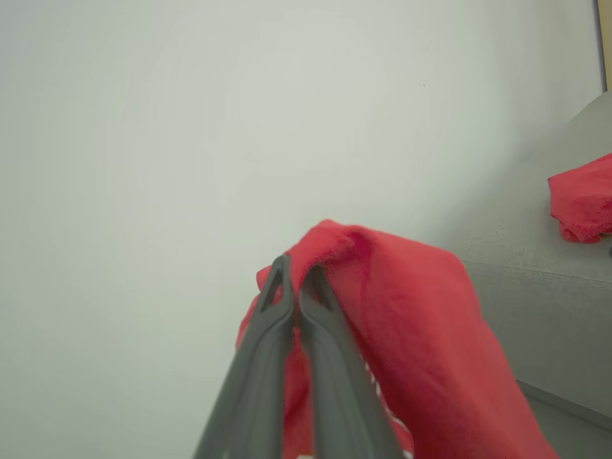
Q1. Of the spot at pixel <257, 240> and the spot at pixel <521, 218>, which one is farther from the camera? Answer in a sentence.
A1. The spot at pixel <257, 240>, it's more distant.

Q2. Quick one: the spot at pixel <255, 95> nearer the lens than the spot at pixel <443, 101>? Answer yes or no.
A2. yes

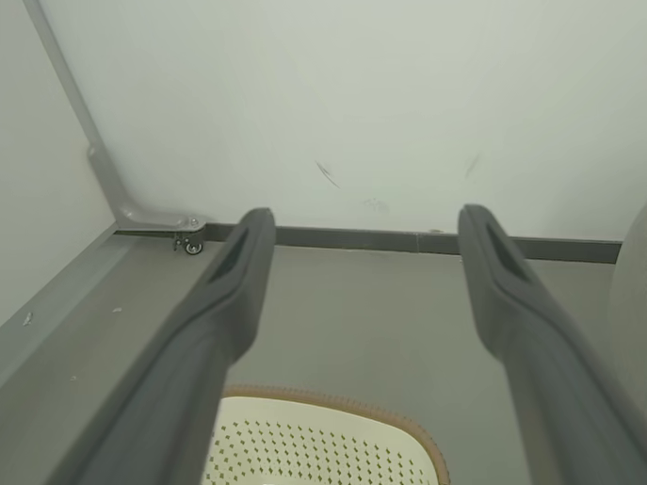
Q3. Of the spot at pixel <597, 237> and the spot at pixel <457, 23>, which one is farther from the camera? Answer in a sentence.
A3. The spot at pixel <597, 237>, it's more distant.

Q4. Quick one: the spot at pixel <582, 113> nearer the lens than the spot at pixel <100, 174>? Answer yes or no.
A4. yes

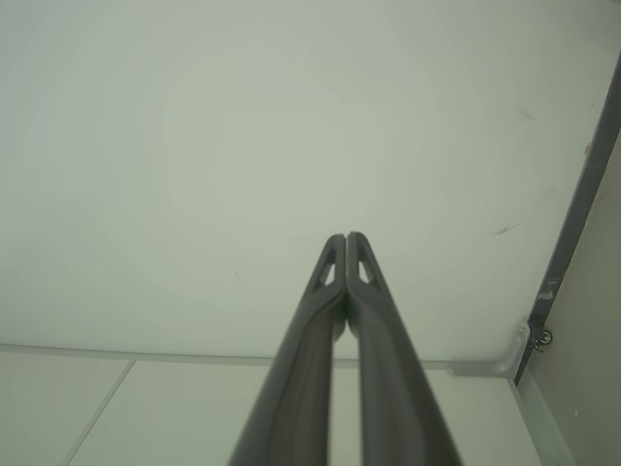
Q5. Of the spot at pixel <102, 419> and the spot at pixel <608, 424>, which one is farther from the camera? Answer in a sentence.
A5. The spot at pixel <102, 419>, it's more distant.

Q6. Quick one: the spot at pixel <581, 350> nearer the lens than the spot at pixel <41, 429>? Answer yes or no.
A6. yes

